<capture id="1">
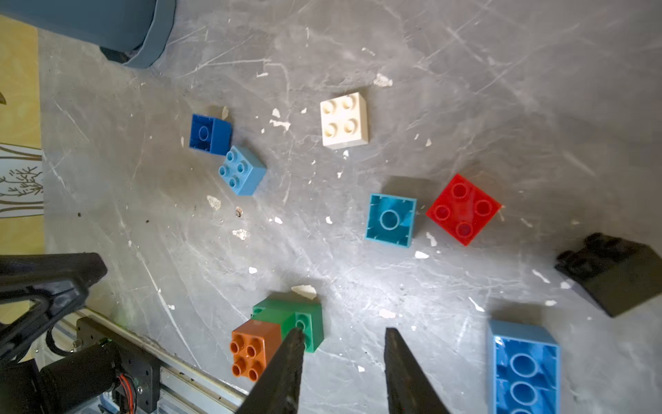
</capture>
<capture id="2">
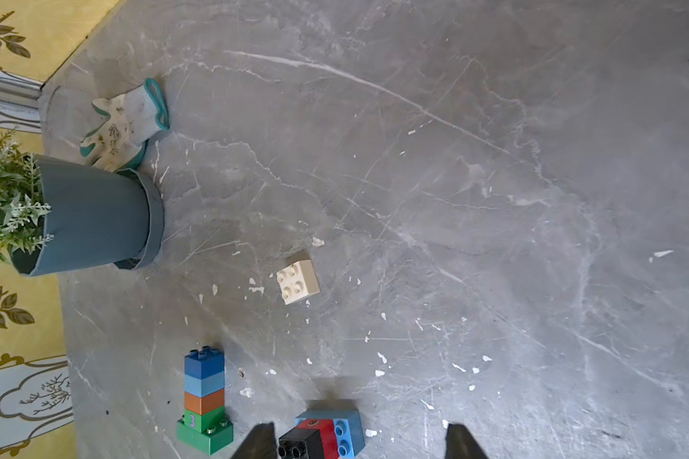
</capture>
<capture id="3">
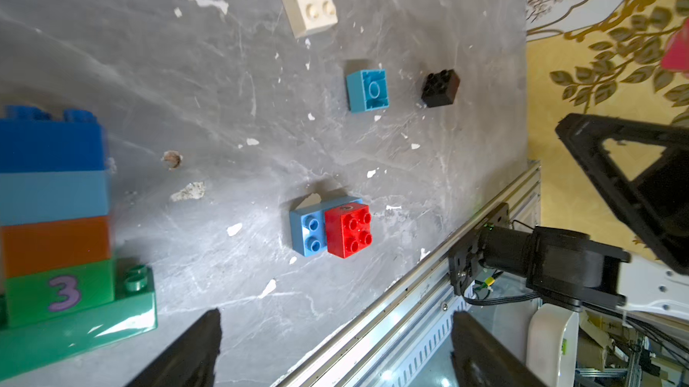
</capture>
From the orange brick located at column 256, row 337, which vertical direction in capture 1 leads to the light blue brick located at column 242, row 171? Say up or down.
up
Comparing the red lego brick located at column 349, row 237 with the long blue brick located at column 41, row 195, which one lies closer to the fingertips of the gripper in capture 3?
the red lego brick
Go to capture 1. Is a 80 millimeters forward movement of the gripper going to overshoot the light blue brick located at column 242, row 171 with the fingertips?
no
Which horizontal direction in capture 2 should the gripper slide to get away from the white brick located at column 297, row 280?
right
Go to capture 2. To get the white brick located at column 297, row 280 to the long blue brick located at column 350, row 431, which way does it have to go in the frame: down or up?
down
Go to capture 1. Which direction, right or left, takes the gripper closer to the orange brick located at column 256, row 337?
left
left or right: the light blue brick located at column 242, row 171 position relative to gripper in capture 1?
left
